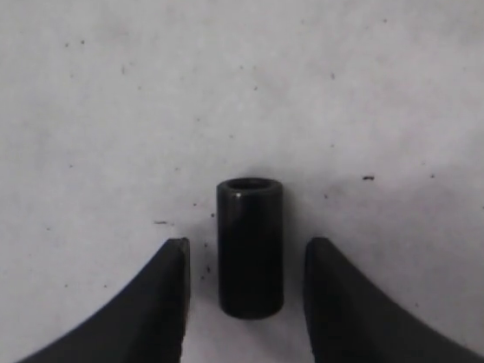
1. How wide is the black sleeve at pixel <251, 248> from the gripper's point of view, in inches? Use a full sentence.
The width across the black sleeve at pixel <251, 248> works out to 0.7 in.
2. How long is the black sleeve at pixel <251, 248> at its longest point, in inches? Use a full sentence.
Measured end to end, the black sleeve at pixel <251, 248> is approximately 1.4 in.
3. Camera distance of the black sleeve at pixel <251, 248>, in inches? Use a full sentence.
As far as I can tell, the black sleeve at pixel <251, 248> is 4.2 in from the camera.
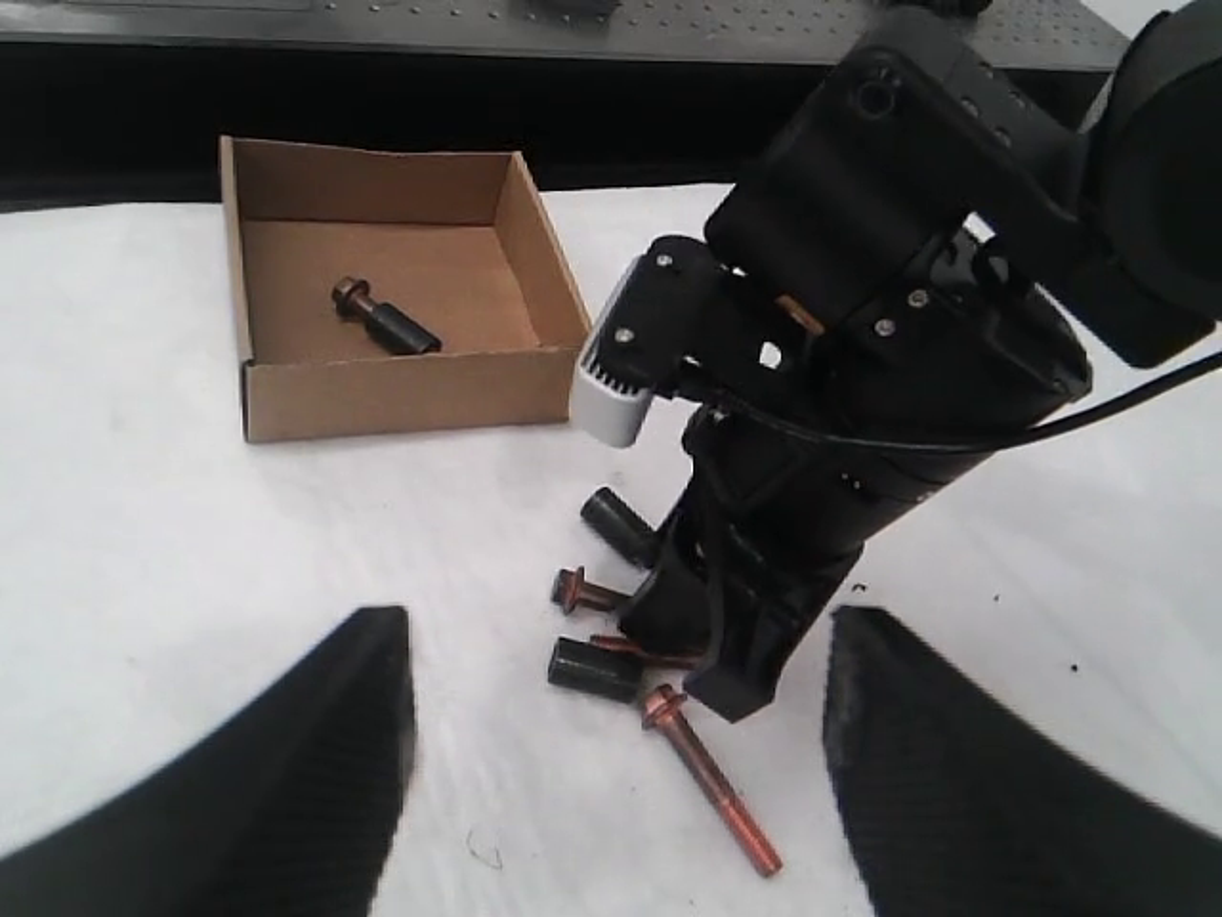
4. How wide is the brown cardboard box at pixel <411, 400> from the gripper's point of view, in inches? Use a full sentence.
The width across the brown cardboard box at pixel <411, 400> works out to 6.0 in.
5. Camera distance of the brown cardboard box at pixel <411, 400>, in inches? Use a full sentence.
As far as I can tell, the brown cardboard box at pixel <411, 400> is 16.2 in from the camera.
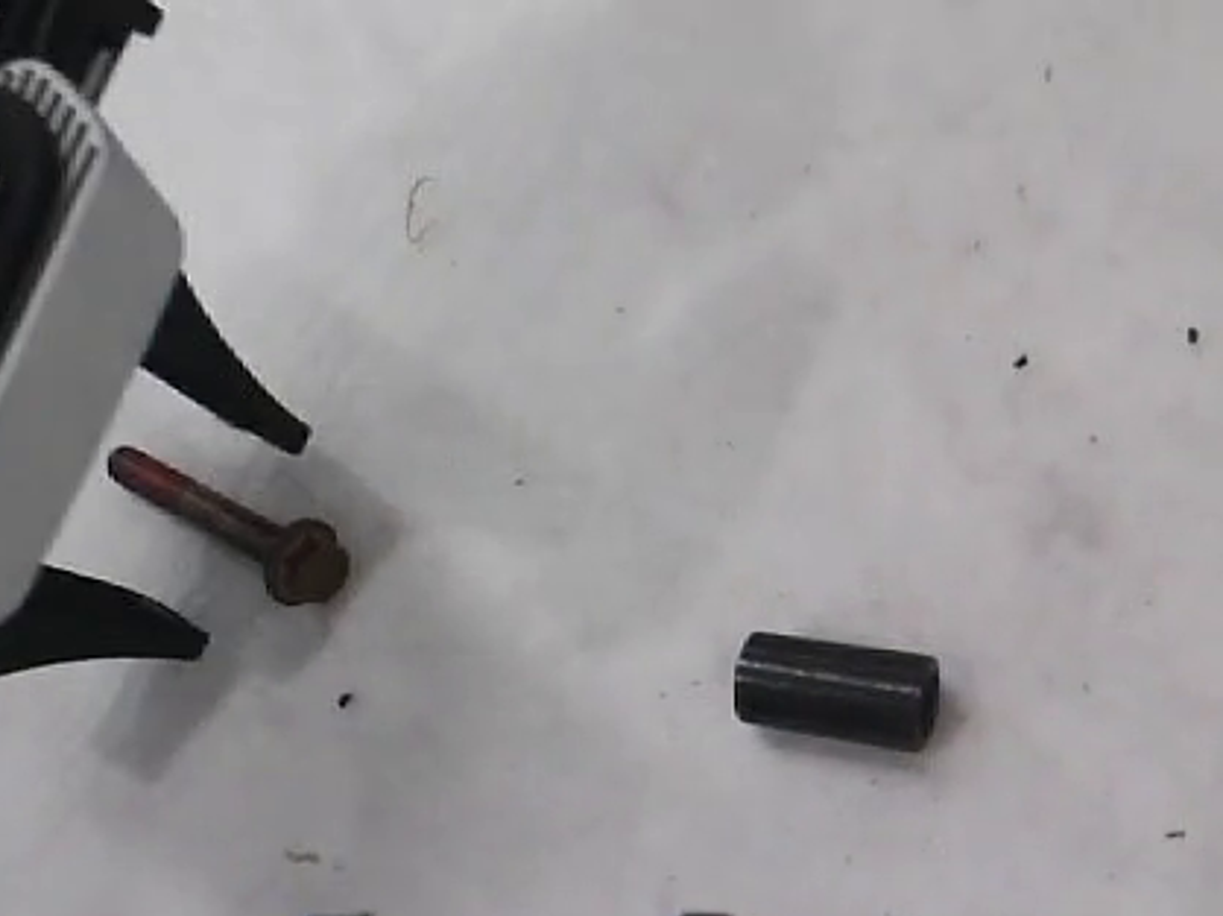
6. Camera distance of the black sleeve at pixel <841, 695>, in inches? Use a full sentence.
As far as I can tell, the black sleeve at pixel <841, 695> is 10.1 in from the camera.
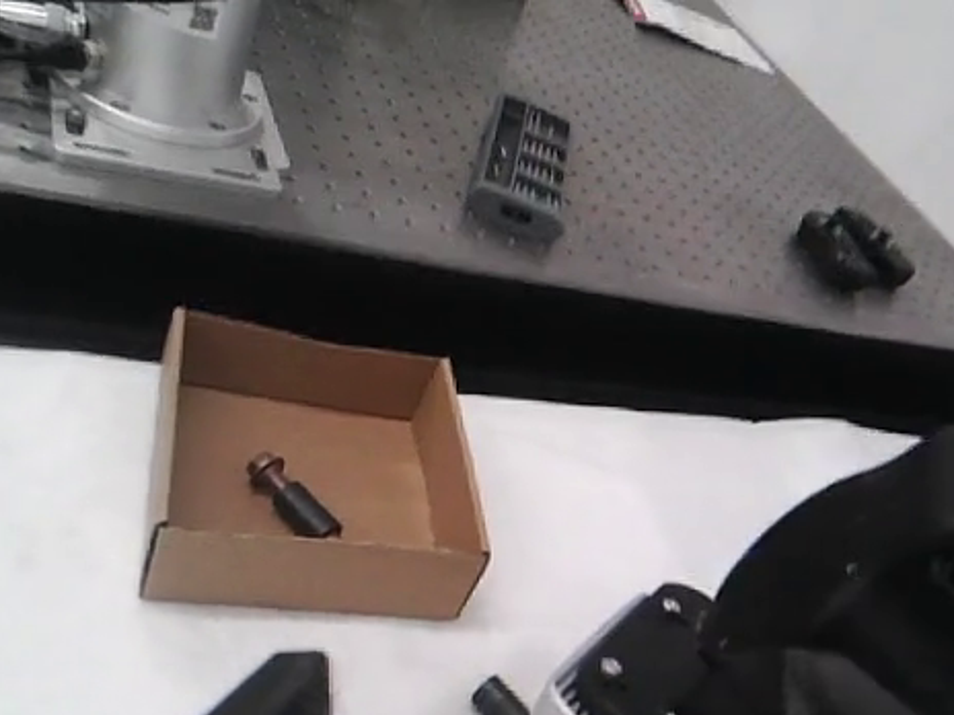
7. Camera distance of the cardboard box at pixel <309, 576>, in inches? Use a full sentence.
As far as I can tell, the cardboard box at pixel <309, 576> is 18.4 in from the camera.
